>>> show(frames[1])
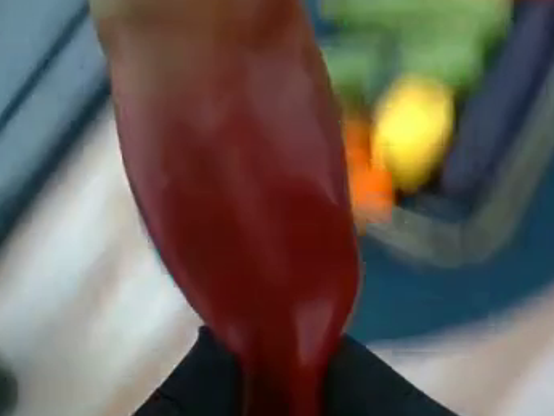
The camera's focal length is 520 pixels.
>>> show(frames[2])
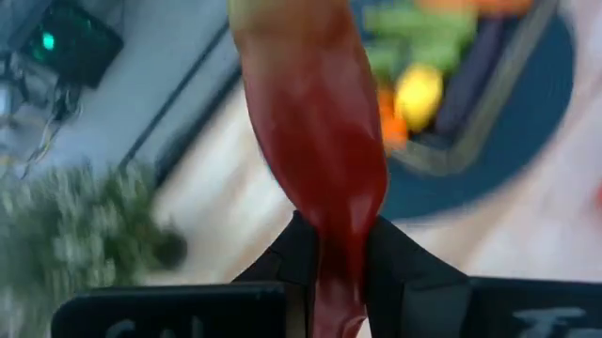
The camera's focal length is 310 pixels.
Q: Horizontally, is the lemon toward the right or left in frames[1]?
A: right
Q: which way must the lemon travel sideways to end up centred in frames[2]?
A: left
